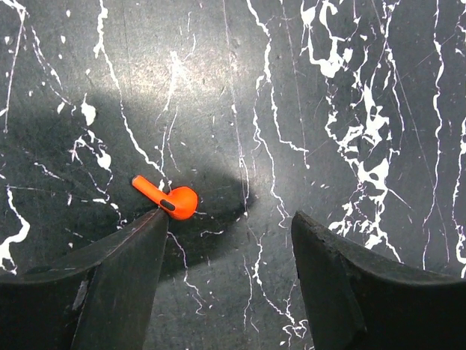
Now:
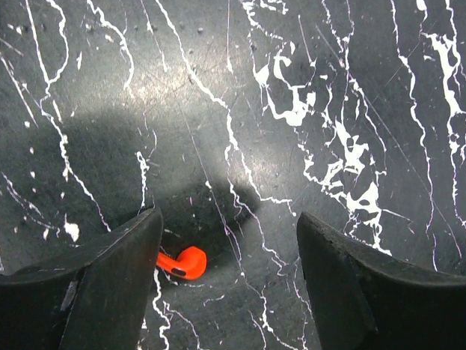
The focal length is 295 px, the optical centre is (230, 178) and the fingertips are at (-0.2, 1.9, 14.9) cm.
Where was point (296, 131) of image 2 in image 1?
[327, 82]
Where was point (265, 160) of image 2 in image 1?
[293, 102]
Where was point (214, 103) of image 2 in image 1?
[257, 27]
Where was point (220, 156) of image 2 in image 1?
[252, 83]
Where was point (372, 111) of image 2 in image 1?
[400, 87]
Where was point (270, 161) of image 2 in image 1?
[297, 104]
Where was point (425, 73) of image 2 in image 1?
[453, 65]
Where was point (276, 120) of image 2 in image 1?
[311, 64]
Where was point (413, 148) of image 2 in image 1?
[428, 136]
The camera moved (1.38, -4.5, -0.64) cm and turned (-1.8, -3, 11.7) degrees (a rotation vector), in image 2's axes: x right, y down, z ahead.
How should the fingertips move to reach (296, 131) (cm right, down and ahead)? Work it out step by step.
Match in image 1: (327, 82)
Lens distortion: small
Corrected for the turn = (327, 82) rotated by (1.8, 3, -11.7) degrees = (322, 50)
Disparity in y = 50 - 131 = -81 px
Pixels from centre = 50 - 178 = -128 px
Depth = (focal length * move down - pixels from centre * move ahead) / disparity = (295 * (-4.5) - (-128) * (-0.64)) / (-81) = (-1327.5 - 81.92) / (-81) = -1409.42 / (-81) = 17.4 cm
Right of the camera = (x - centre x) * depth / focal length = (296 - 230) * 17.4 / 295 = 3.9 cm
Down from the camera = (y - centre y) * depth / focal length = (131 - 178) * 17.4 / 295 = -2.8 cm
From the fingertips = (right, down, depth) - fingertips = (3.9, -2.8, 17.4) - (-0.2, 1.9, 14.9) = (4.1, -4.7, 2.5) cm
If I closed now, would that point be between the fingertips? no
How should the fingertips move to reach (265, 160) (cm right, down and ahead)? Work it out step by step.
Match in image 1: (293, 102)
Lens distortion: small
Corrected for the turn = (293, 102) rotated by (1.8, 3, -11.7) degrees = (292, 78)
Disparity in y = 78 - 160 = -82 px
Pixels from centre = 78 - 178 = -100 px
Depth = (focal length * move down - pixels from centre * move ahead) / disparity = (295 * (-4.5) - (-100) * (-0.64)) / (-82) = (-1327.5 - 64) / (-82) = -1391.5 / (-82) = 17.0 cm
Right of the camera = (x - centre x) * depth / focal length = (265 - 230) * 17.0 / 295 = 2.0 cm
Down from the camera = (y - centre y) * depth / focal length = (160 - 178) * 17.0 / 295 = -1.0 cm
From the fingertips = (right, down, depth) - fingertips = (2.0, -1.0, 17.0) - (-0.2, 1.9, 14.9) = (2.2, -2.9, 2.1) cm
If I closed now, would that point be between the fingertips? no
